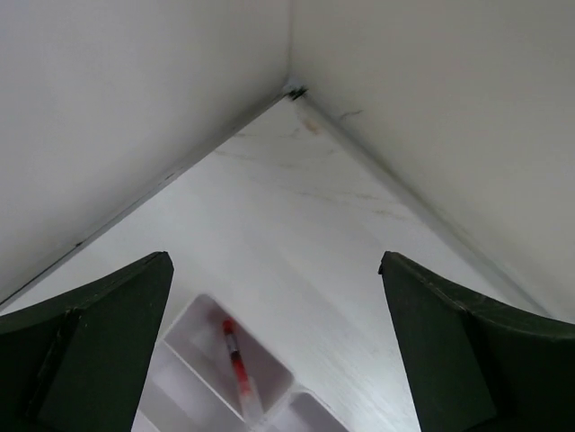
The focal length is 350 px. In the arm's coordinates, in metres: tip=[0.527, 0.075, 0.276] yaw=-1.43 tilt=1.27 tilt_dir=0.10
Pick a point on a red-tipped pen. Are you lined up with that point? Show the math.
Red-tipped pen: pixel (236, 357)
Spot straight below the gripper: (255, 321)
Gap right in the image ≈ -0.017 m
Gap up in the image ≈ -0.038 m
Image right, in the arm's axes = (cos(yaw), sin(yaw)) = (cos(-1.43), sin(-1.43)) = (0.140, -0.990)
Image up, in the arm's axes = (-sin(yaw), cos(yaw)) = (0.990, 0.140)
Move = gap right · image right + gap up · image up = -0.017 · (0.140, -0.990) + (-0.038) · (0.990, 0.140) = (-0.040, 0.012) m
Goal = tip + move = (0.527, 0.075) + (-0.040, 0.012) = (0.487, 0.087) m
Distance to move = √((-0.040)² + 0.012²) = 0.042 m
Lined up (within 0.02 m)? 0.042 ≥ 0.02, so no
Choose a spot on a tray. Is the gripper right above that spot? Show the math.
Tray: pixel (190, 314)
Spot straight below the gripper: (255, 321)
Gap right in the image ≈ -0.054 m
Gap up in the image ≈ -0.006 m
Image right, in the arm's axes = (cos(yaw), sin(yaw)) = (cos(-1.43), sin(-1.43)) = (0.140, -0.990)
Image up, in the arm's axes = (-sin(yaw), cos(yaw)) = (0.990, 0.140)
Move = gap right · image right + gap up · image up = -0.054 · (0.140, -0.990) + (-0.006) · (0.990, 0.140) = (-0.014, 0.053) m
Goal = tip + move = (0.527, 0.075) + (-0.014, 0.053) = (0.513, 0.128) m
Distance to move = √((-0.014)² + 0.053²) = 0.055 m
Lined up (within 0.02 m)? 0.055 ≥ 0.02, so no
